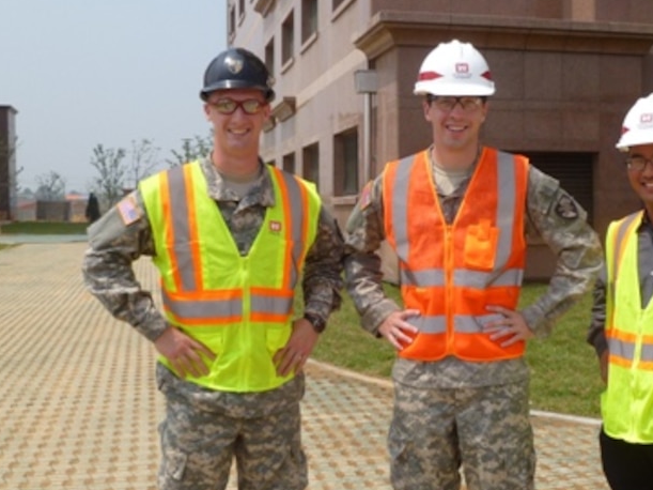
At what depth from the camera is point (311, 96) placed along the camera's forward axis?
26855 millimetres

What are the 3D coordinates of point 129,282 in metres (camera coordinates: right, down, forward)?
(-0.72, 0.14, 3.92)

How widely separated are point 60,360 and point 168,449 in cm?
858

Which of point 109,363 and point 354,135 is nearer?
point 109,363

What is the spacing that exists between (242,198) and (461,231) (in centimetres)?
81

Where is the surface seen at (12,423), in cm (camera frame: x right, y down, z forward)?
(-252, 144, 865)

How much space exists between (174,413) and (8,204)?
75167 mm

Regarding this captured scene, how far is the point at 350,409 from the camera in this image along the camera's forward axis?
29.3 ft

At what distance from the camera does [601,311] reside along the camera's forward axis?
12.9 feet

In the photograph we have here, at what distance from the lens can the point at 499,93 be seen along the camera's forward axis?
17944mm

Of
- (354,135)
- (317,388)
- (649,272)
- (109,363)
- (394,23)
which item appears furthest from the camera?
(354,135)

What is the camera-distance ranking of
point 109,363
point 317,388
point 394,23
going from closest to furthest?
point 317,388
point 109,363
point 394,23

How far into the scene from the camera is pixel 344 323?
14.5 m

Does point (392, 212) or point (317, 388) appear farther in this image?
point (317, 388)

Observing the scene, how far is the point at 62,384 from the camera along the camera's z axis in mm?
10413

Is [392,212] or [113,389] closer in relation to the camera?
[392,212]

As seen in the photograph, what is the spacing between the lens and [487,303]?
3778mm

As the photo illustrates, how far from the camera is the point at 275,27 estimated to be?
33347 millimetres

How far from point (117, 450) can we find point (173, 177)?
4166 mm

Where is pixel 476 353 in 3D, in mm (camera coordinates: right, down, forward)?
(533, 387, 3719)

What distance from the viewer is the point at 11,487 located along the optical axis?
6.66 metres

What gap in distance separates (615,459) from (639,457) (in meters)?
0.10

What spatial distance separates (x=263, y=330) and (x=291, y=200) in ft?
1.66
